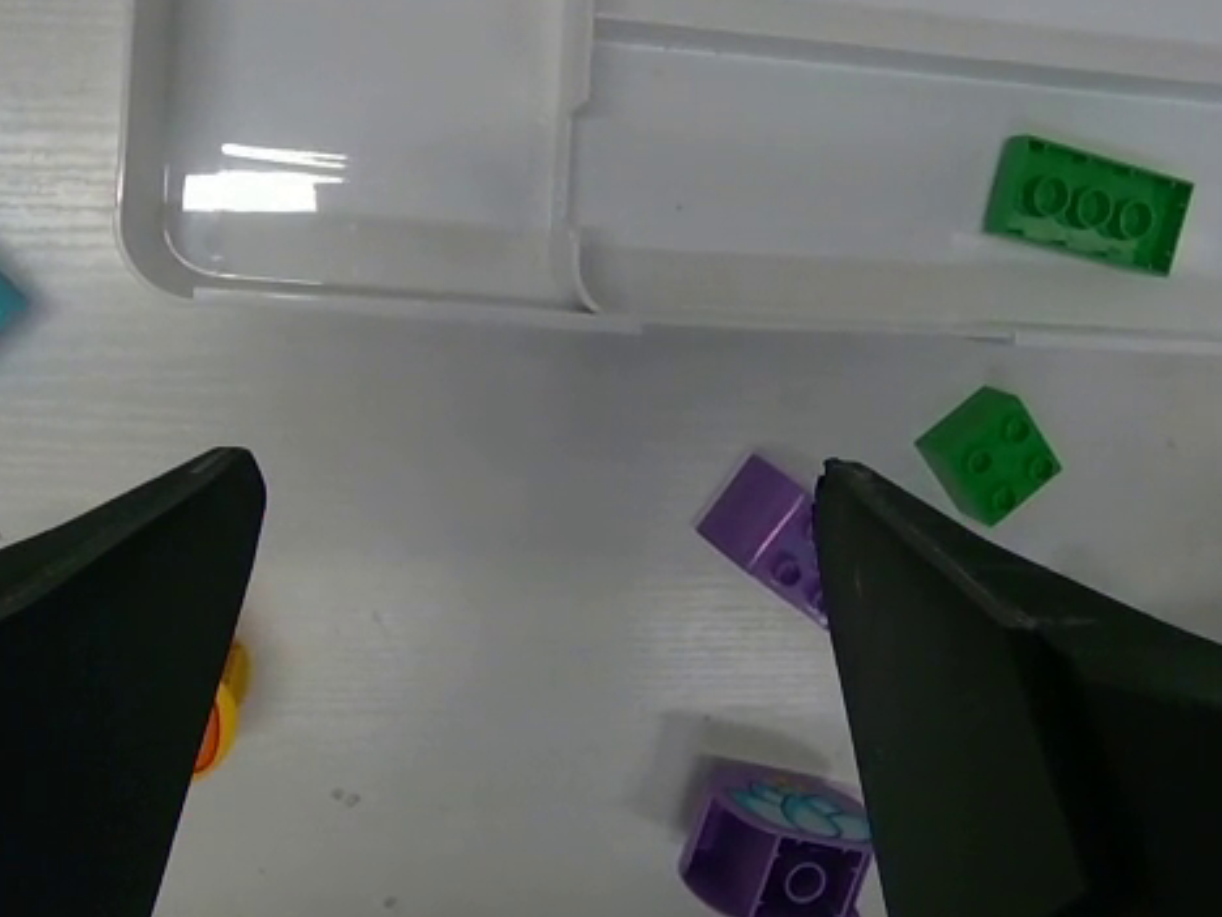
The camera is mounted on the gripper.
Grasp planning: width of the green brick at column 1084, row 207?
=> 3.4 centimeters
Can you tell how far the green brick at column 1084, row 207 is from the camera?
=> 32.5 centimeters
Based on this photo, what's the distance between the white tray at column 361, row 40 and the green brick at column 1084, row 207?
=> 23.0 centimeters
